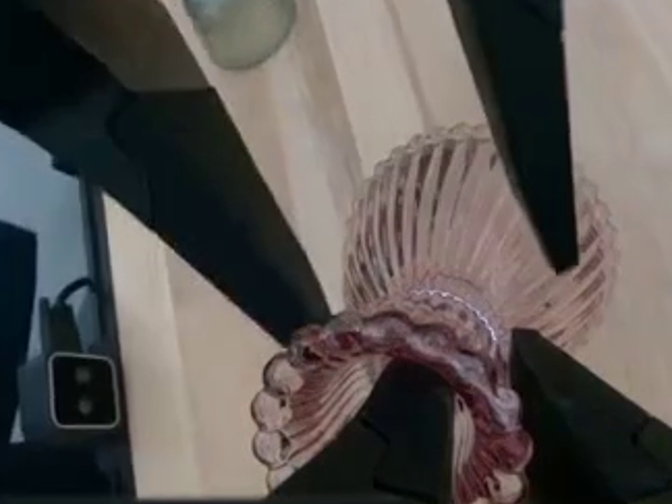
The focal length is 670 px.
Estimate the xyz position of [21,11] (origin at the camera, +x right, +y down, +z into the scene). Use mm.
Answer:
(-38, -30, 87)

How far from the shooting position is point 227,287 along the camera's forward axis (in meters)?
0.11

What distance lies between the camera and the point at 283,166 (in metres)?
0.41

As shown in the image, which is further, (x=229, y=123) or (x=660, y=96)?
(x=660, y=96)

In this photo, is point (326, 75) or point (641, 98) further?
point (326, 75)

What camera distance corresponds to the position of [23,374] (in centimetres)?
39.3

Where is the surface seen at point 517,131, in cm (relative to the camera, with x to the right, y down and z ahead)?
(2.6, -1.7, 9.5)

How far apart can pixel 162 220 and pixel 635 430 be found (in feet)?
0.23

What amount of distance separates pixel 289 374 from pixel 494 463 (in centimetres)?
3.2

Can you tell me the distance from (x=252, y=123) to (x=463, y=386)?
365mm

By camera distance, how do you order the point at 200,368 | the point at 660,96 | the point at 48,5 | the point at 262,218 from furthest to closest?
the point at 200,368 > the point at 660,96 > the point at 262,218 > the point at 48,5

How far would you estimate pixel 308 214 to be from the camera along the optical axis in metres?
0.39

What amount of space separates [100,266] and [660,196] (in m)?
0.35

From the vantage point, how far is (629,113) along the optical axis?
31.7 centimetres

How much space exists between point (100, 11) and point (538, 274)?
85mm

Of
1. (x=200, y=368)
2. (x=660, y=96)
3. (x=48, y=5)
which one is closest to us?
(x=48, y=5)

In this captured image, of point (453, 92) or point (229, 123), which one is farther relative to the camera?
point (453, 92)

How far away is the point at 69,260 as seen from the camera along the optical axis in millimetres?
479

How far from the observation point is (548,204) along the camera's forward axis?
0.328 ft

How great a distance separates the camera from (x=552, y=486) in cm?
7.5

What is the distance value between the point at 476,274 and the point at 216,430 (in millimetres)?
301

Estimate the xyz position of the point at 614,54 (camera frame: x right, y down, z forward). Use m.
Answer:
(0.143, -0.101, 0.328)

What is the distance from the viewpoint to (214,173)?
107 millimetres
